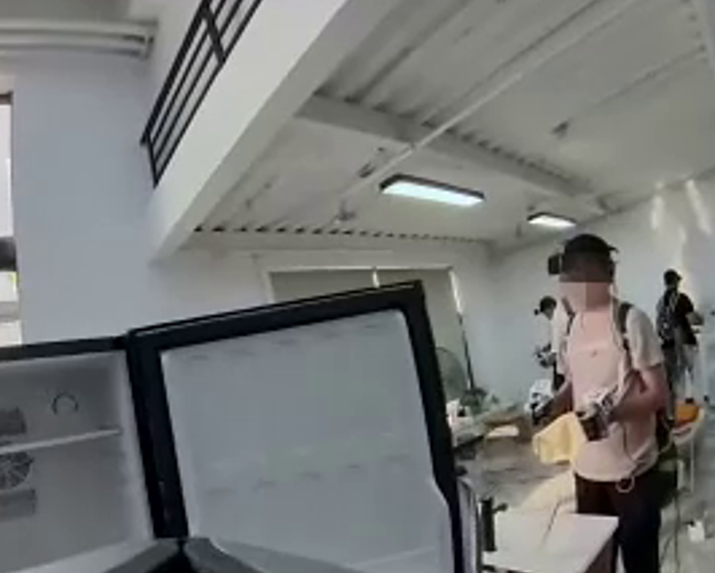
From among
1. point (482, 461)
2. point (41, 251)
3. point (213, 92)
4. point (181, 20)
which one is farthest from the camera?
point (482, 461)

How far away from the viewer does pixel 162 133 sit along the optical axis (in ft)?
10.44

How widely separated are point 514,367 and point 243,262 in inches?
138.66

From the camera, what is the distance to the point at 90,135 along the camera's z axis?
3.13 metres

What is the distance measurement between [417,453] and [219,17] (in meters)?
2.83

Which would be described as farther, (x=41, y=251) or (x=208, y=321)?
(x=41, y=251)

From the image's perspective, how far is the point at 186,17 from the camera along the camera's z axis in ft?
9.27

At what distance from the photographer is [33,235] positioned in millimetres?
2600

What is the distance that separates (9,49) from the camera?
9.019 ft

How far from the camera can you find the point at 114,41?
3.34m

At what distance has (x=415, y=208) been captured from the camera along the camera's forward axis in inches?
163.24

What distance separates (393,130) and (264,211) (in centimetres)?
146.4

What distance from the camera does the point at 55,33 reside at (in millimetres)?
2932

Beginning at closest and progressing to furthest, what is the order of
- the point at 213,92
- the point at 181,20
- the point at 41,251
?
the point at 213,92, the point at 41,251, the point at 181,20

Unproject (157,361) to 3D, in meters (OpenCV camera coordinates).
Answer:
(-0.247, 0.094, 0.463)

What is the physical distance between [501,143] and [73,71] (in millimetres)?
3939

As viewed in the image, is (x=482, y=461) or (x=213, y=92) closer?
(x=213, y=92)

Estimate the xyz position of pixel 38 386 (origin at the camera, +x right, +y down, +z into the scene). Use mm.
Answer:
(-531, 165, 530)

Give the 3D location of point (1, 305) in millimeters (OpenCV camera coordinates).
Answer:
(-2863, 70, 2467)

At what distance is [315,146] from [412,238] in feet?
8.31

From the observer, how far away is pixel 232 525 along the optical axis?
1.443 ft

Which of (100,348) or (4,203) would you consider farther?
(4,203)

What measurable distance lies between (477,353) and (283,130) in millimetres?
3846
